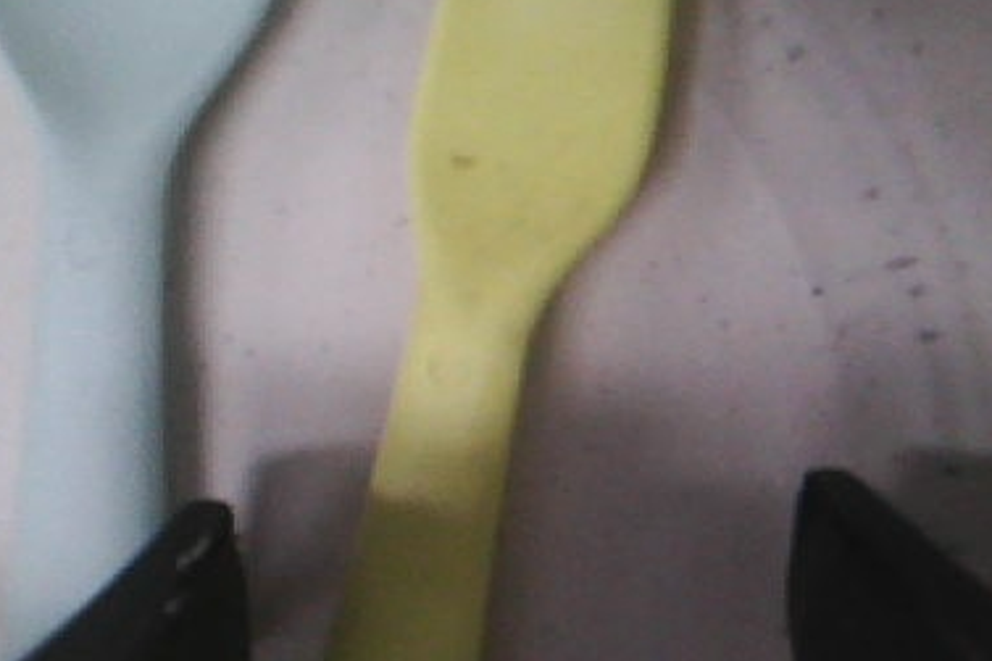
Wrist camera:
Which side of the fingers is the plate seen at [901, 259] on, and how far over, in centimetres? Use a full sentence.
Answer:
The left-right offset of the plate seen at [901, 259] with respect to the end effector is 3.7 centimetres to the right.
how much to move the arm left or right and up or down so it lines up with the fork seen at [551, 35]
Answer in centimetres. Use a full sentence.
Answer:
In the plane perpendicular to the gripper's axis, the tool must move to align with the fork seen at [551, 35] by 0.1 centimetres to the right and 4.4 centimetres up.
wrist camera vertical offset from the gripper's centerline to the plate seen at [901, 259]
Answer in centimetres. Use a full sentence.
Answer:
From the hand camera's perspective, the plate seen at [901, 259] is offset from the gripper centerline by 2.2 centimetres up.
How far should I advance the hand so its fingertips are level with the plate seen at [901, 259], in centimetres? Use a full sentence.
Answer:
The axial distance from the jaws to the plate seen at [901, 259] is 2.4 centimetres.
